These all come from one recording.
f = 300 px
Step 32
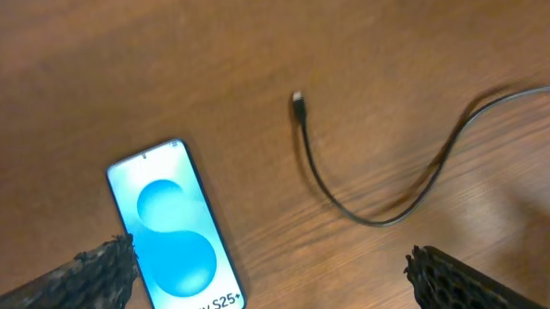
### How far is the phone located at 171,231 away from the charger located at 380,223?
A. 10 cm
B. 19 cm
B

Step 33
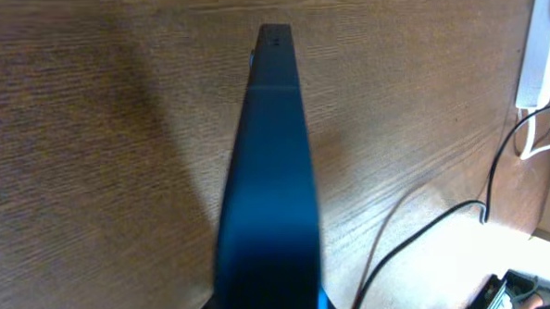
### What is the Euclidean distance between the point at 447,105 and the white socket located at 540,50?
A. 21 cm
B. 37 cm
A

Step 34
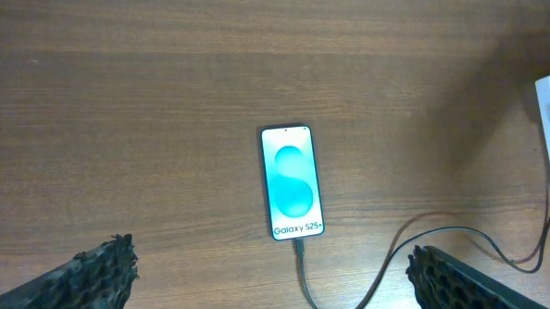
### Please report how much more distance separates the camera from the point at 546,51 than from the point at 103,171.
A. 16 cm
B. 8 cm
A

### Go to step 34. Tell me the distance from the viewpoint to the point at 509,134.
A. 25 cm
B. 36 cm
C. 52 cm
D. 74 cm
C

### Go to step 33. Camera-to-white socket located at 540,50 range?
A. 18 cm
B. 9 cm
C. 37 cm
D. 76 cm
C

